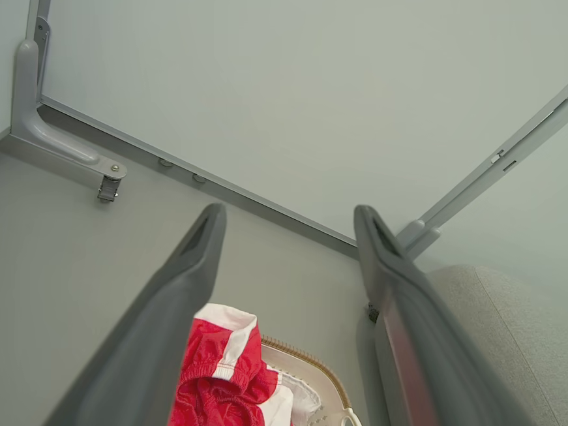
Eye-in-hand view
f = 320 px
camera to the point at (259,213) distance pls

898 millimetres

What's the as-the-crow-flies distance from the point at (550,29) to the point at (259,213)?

751 millimetres

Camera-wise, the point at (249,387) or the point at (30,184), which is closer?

the point at (249,387)

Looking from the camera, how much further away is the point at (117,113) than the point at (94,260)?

102 millimetres

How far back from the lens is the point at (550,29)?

566 millimetres

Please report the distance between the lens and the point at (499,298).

566 millimetres

